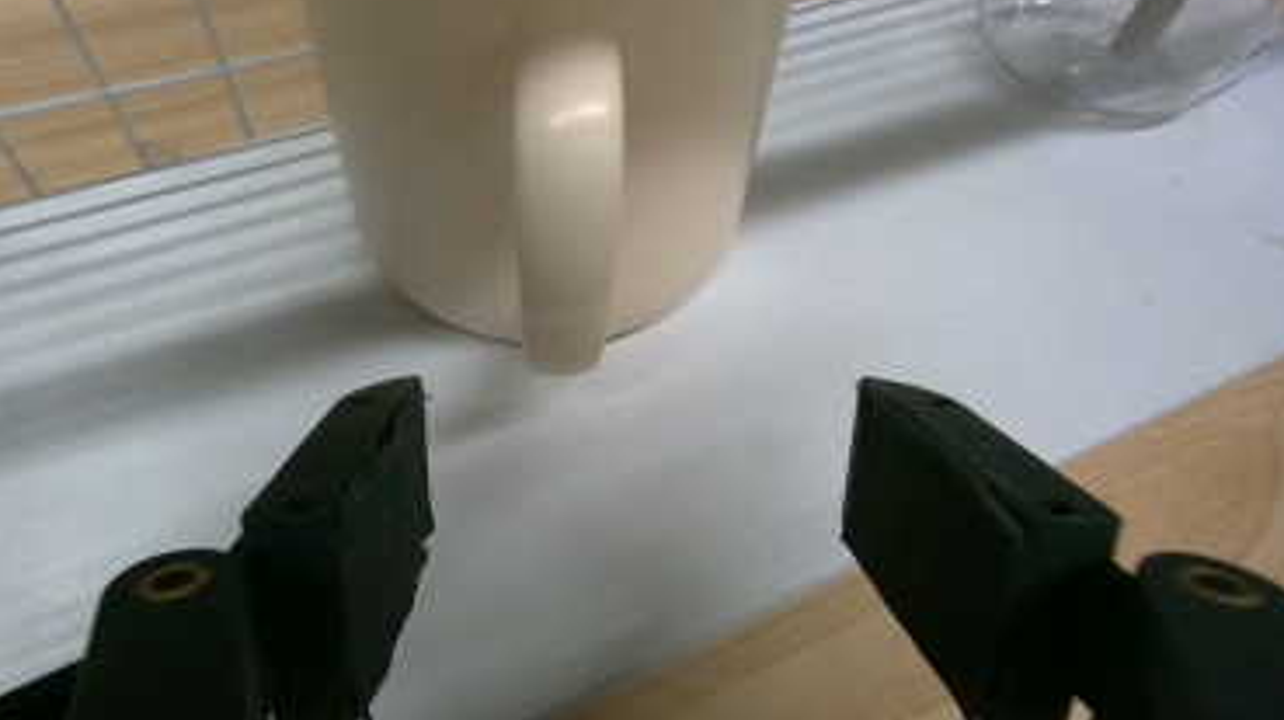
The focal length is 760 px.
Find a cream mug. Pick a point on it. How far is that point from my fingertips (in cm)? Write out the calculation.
Where the fingertips would meet: at (628, 440), depth ≈ 11.4 cm
Cream mug: at (551, 95), depth ≈ 8.1 cm
Ahead = object depth - fingertip depth = 8.1 - 11.4 = -3.3 cm
Right of the fingertips ≈ -1.1 cm
Down from the fingertips ≈ -3.9 cm
Straight-line distance = sqrt(ahead^2 + right^2 + down^2) = sqrt((-3.3)^2 + (-1.1)^2 + (-3.9)^2) = 5.2 cm
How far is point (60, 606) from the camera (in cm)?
12.7
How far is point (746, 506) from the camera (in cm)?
14.0
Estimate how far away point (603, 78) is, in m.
0.081
